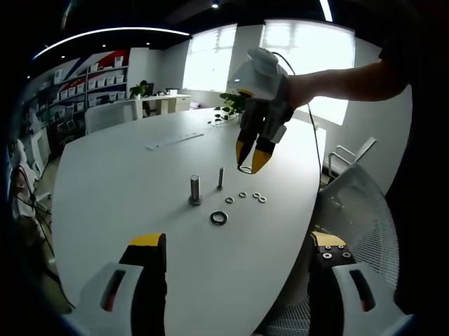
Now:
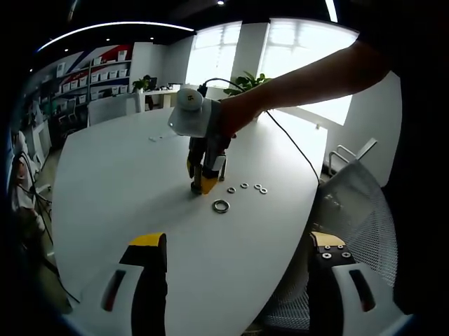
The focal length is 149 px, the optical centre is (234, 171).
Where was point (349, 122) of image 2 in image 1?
[347, 122]
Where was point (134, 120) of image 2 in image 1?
[132, 127]
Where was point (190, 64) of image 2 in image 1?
[187, 68]
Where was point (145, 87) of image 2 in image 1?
[142, 92]
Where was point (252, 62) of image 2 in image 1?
hidden
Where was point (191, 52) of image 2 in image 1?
[187, 57]
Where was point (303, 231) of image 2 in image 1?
[303, 240]
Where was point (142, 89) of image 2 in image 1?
[139, 95]
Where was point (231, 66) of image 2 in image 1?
[227, 70]
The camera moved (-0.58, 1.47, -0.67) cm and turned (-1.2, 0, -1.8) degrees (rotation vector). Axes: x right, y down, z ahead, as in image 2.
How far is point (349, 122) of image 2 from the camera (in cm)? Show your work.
In image 1: (347, 122)
Lens distortion: too large to triangulate
Estimated depth ≈ 182.8 cm
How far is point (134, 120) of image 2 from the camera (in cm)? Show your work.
In image 1: (132, 127)
Lens distortion: too large to triangulate
Estimated depth ≈ 72.3 cm
